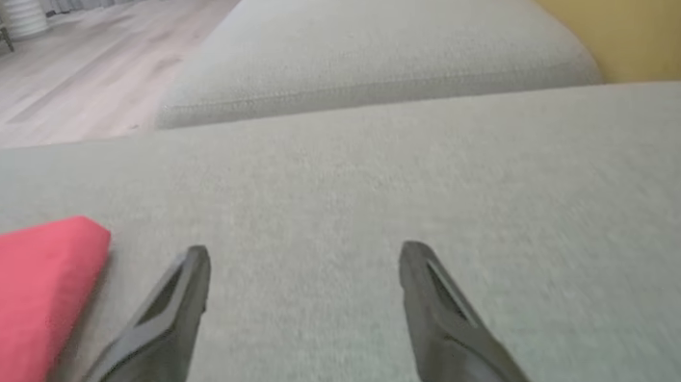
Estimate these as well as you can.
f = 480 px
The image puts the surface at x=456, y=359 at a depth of 8 cm.
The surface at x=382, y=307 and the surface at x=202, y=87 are 47 cm apart.
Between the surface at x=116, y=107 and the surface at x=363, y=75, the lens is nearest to the surface at x=363, y=75.
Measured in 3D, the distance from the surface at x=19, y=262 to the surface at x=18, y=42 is 334 cm.
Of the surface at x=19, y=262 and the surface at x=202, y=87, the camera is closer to the surface at x=19, y=262.
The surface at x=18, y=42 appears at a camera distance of 282 cm.
